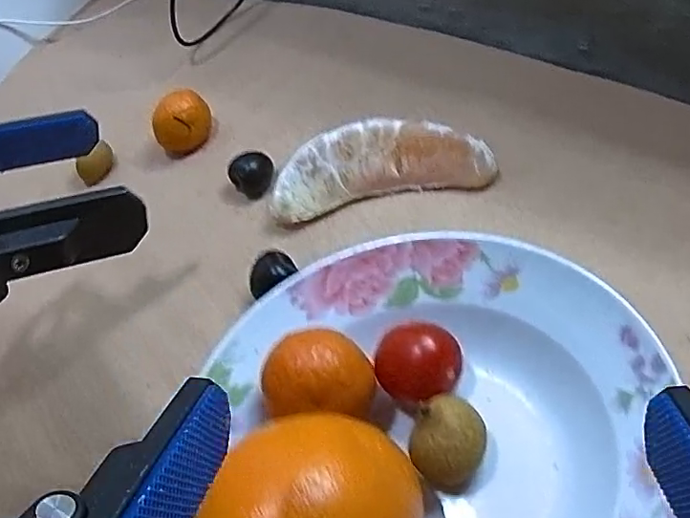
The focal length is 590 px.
Measured horizontally, which is nearer the left border of the photo: the small brown fruit at pixel (x=448, y=445) or the mandarin at pixel (x=319, y=374)?

the mandarin

If the mandarin at pixel (x=319, y=374) and the small brown fruit at pixel (x=448, y=445) swapped places, which way would the small brown fruit at pixel (x=448, y=445) have to move across the image, right or left?

left

Would the NumPy slice img[:, img.shape[1] // 2:] include the part of the floral plate at pixel (x=563, y=297)?

yes

Starting at the middle of the photo, does the path to the floral plate at pixel (x=563, y=297) head towards or away from the right border?

towards

